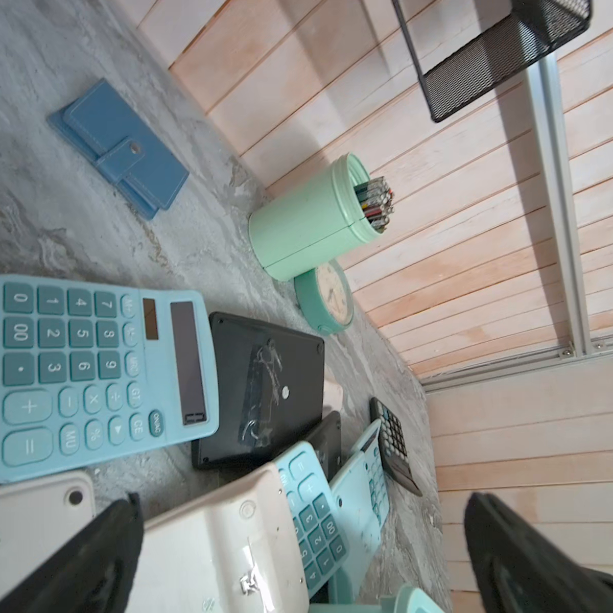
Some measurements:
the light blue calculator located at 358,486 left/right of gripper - right
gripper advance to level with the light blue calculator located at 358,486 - 207 millimeters
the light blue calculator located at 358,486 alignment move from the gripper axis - right by 64 millimeters, down by 257 millimeters
